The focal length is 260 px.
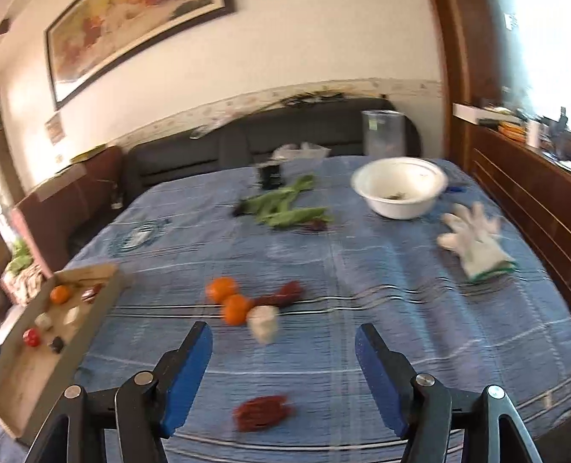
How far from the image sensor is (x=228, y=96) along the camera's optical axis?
1.470 meters

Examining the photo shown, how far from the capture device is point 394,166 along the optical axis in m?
0.431

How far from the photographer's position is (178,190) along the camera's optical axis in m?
0.690

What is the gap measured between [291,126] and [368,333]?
1.333m

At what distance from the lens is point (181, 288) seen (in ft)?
1.058

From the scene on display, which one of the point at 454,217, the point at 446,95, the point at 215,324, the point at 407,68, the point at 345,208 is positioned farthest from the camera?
the point at 407,68

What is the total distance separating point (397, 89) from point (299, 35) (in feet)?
2.123

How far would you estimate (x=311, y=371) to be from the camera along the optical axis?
199mm

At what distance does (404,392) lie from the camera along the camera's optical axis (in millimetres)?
63

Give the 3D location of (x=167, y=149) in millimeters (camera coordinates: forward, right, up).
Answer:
(1466, -730, 527)

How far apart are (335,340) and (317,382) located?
46 mm

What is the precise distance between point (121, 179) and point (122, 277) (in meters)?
1.604

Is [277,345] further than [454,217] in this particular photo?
No

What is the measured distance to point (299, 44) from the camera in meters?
1.252

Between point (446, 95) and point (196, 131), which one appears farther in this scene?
point (196, 131)

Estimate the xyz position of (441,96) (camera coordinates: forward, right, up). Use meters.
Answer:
(1.209, 0.918, 0.833)

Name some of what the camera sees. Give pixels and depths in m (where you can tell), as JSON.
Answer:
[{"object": "white bowl", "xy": [400, 194]}, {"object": "single wrinkled red date", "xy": [263, 412], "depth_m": 0.154}, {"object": "dark red fruit", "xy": [287, 293], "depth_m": 0.272}, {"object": "white glove", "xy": [477, 245], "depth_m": 0.262}]

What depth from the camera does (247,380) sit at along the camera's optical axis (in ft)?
0.655
